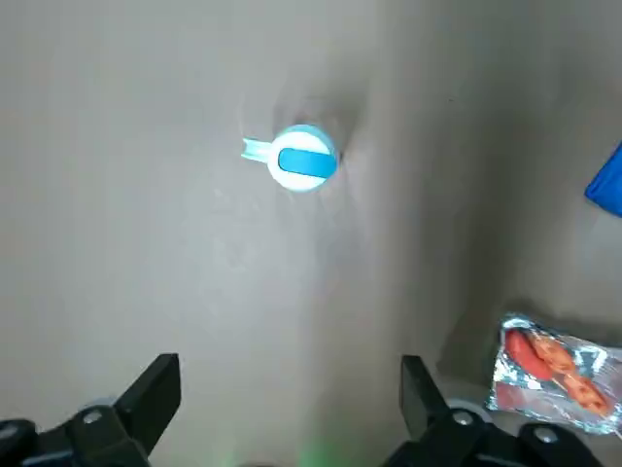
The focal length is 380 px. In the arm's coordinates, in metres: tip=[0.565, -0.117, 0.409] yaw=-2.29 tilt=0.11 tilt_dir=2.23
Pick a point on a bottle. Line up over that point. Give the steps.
Bottle: at (301, 163)
Going straight down, the gripper lands at: (317, 206)
Offset right in the image ≈ -0.010 m
Offset up in the image ≈ 0.071 m
Image right, in the arm's axes = (cos(yaw), sin(yaw)) = (cos(-2.29), sin(-2.29)) = (-0.659, -0.752)
Image up, in the arm's axes = (-sin(yaw), cos(yaw)) = (0.752, -0.659)
Move = offset right * image right + offset up * image up = -0.010 * (-0.659, -0.752) + 0.071 * (0.752, -0.659) = (0.060, -0.039) m
Goal = tip + move = (0.565, -0.117) + (0.060, -0.039) = (0.625, -0.156) m
Length of the move = sqrt(0.060^2 + (-0.039)^2) = 0.072 m
Lined up to begin with (within 0.02 m)? 0.072 >= 0.02, so no
